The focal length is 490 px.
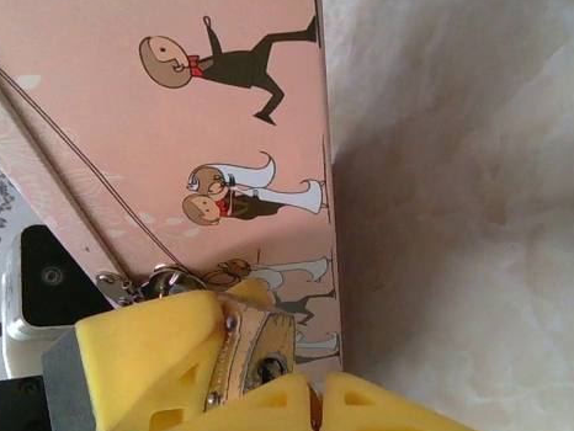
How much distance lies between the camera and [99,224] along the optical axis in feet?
0.42

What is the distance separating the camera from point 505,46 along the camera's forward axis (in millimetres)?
195

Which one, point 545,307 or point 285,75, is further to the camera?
point 545,307

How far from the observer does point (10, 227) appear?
0.69 meters

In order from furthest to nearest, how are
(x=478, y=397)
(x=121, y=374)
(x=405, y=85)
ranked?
(x=405, y=85), (x=478, y=397), (x=121, y=374)

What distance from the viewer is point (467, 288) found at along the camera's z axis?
18.2 cm

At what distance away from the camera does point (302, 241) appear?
0.463ft

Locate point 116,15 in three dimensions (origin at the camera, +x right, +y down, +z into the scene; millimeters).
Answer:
(-30, -35, 86)

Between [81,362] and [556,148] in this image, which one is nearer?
[81,362]

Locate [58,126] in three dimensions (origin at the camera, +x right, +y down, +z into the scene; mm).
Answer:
(-48, -19, 103)

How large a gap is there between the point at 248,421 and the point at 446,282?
0.14m

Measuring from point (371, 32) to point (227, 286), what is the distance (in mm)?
266

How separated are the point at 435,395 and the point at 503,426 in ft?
0.12

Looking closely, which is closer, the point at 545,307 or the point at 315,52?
the point at 315,52

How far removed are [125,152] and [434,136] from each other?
0.17 m

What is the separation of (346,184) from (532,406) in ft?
0.68

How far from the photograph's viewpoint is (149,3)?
0.09 m

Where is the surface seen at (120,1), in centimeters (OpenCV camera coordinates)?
(-2.9, -3.7, 8.5)

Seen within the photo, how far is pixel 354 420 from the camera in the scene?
0.07 metres

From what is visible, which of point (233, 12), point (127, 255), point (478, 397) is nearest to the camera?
point (233, 12)

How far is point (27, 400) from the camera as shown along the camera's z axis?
152 mm

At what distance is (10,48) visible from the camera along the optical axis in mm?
90

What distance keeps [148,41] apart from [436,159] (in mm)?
165
